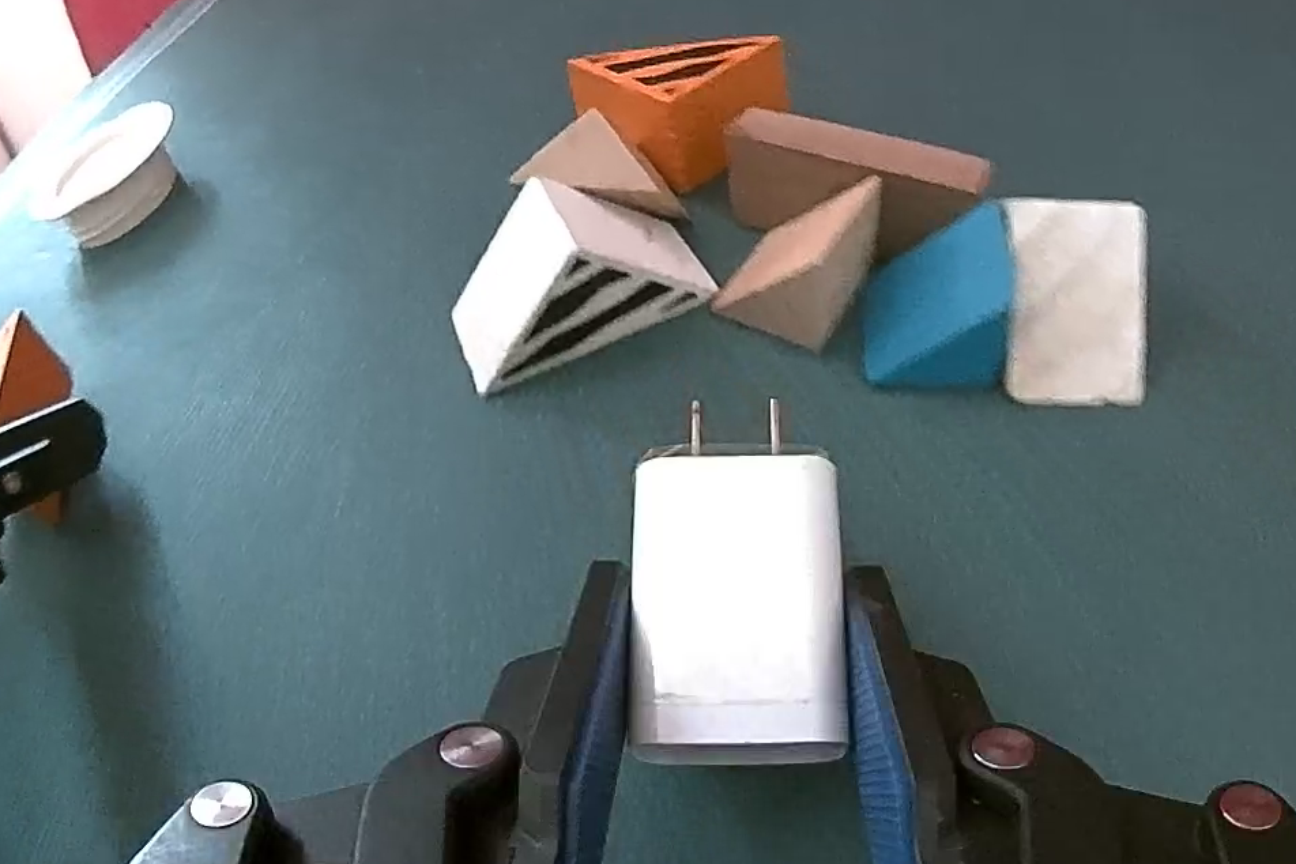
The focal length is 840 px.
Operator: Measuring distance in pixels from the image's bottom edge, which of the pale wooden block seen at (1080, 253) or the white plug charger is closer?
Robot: The white plug charger
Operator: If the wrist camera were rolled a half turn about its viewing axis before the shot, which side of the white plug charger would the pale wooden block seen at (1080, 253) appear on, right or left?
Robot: Left
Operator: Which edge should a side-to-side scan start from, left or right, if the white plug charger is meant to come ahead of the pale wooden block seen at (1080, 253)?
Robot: Left
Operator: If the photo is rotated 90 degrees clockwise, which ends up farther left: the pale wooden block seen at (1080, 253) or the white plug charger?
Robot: The white plug charger
